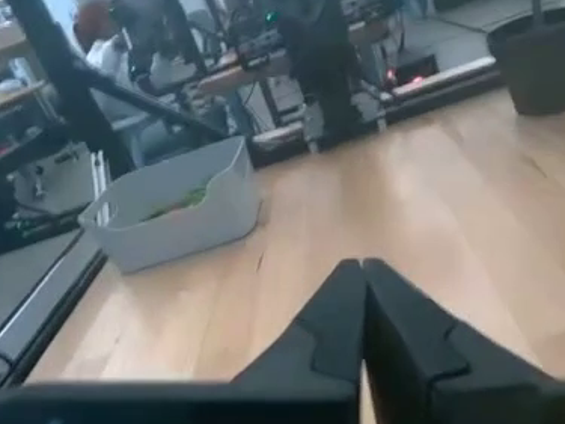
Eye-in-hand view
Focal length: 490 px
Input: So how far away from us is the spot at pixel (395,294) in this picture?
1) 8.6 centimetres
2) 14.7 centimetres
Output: 1
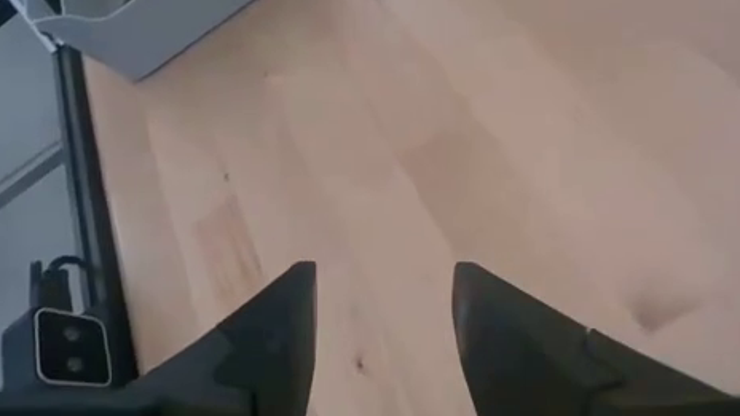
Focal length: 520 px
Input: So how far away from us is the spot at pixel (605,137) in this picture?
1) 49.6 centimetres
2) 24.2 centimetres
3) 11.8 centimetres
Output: 2
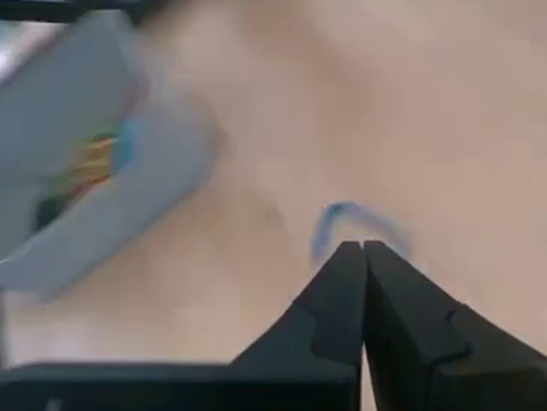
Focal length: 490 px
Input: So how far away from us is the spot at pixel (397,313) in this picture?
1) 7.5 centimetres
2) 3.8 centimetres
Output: 1
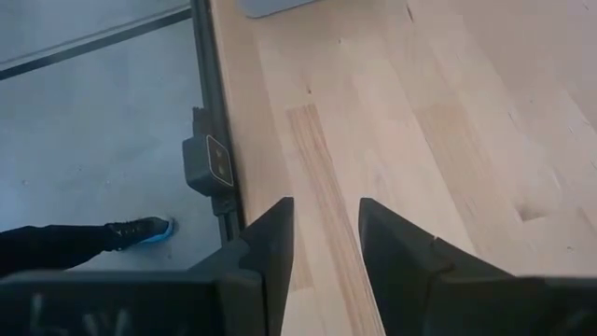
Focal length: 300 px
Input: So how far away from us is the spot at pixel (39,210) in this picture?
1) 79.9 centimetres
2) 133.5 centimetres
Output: 2
